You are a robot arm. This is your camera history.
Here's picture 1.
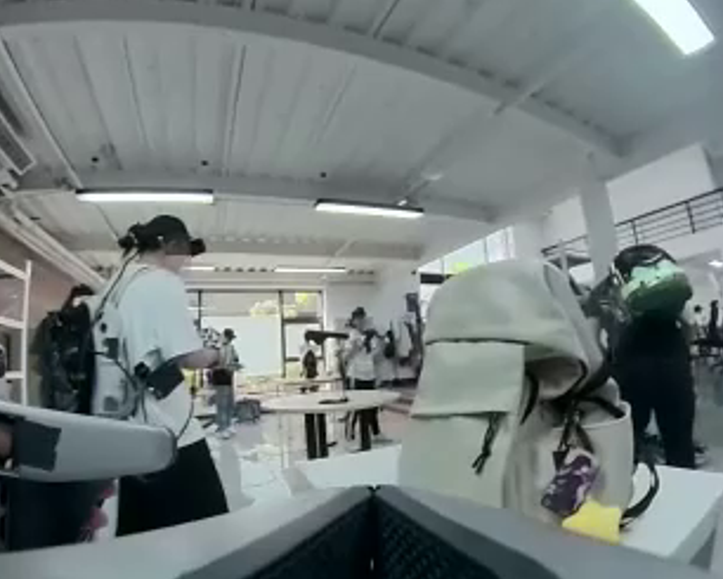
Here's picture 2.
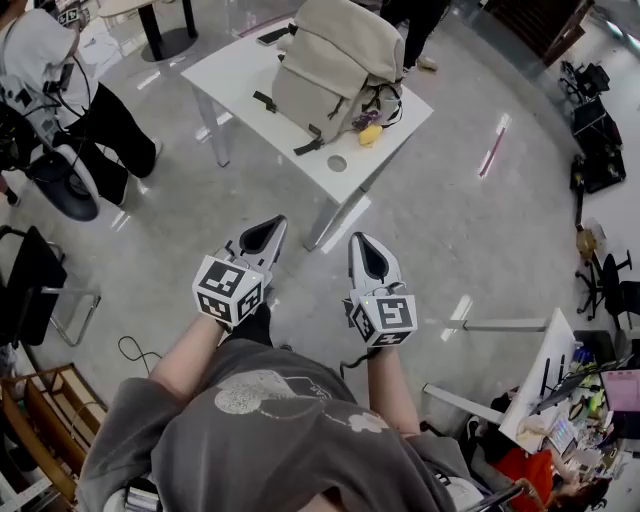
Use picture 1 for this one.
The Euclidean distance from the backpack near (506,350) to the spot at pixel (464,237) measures 13.9 ft.
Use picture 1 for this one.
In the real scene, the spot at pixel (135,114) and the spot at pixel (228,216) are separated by 6.1 ft, point to point.
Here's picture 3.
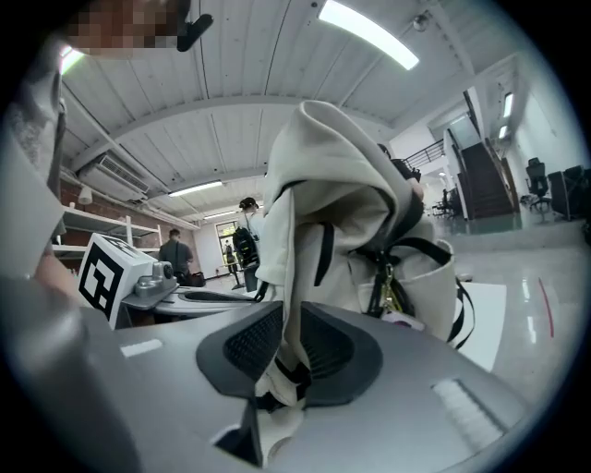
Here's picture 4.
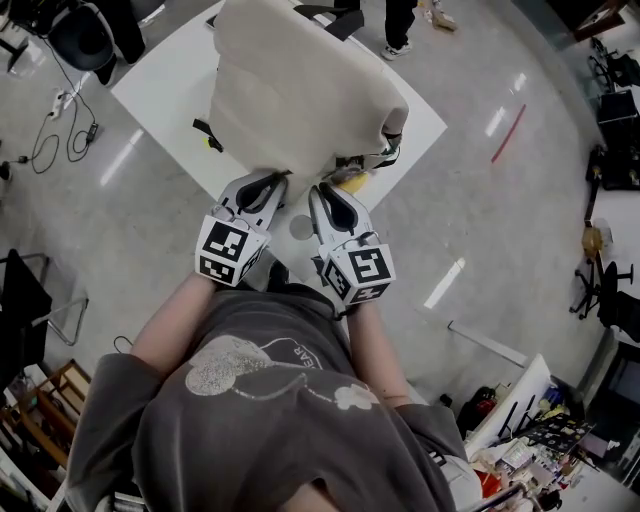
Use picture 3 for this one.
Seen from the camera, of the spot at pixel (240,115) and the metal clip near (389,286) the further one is the spot at pixel (240,115).
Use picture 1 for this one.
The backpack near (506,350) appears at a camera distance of 1.4 ft.
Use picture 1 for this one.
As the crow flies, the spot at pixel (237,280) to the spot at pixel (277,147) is 6.0 ft.
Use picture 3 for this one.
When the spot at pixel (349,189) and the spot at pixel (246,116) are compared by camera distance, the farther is the spot at pixel (246,116).
